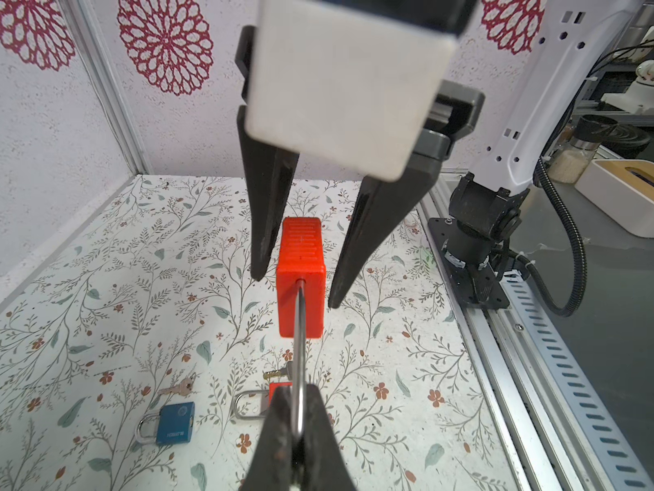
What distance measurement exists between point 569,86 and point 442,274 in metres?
0.272

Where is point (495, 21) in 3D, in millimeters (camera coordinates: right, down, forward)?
(322, -406, 571)

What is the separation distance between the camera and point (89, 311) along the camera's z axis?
392 millimetres

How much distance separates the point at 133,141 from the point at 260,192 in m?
0.784

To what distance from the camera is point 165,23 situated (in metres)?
0.547

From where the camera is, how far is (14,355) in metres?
0.335

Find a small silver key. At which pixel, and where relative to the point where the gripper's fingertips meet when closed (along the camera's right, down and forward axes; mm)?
(181,388), offset (-171, 117, 233)

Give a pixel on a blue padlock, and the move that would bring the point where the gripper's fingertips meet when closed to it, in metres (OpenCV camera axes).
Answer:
[175, 422], offset (-0.157, 0.135, 0.196)

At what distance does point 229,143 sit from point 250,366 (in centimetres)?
55.9

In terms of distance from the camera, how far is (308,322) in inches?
4.74

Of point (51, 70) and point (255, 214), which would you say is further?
point (51, 70)

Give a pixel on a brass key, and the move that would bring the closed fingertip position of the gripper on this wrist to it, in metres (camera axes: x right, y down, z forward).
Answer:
(277,373), offset (-0.053, 0.103, 0.254)

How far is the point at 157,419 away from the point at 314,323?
308 mm

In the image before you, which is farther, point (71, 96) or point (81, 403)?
point (71, 96)

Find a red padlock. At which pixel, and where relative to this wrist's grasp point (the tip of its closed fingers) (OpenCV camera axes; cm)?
(299, 276), offset (0.1, -3.8, 1.5)

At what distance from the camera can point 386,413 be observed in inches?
12.99

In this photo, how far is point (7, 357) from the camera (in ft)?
1.087

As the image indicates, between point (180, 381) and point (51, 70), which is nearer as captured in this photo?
point (180, 381)

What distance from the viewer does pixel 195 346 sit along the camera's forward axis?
36.7cm

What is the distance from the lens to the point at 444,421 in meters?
0.331

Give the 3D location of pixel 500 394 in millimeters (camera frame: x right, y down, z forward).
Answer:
(205, 168, 359)
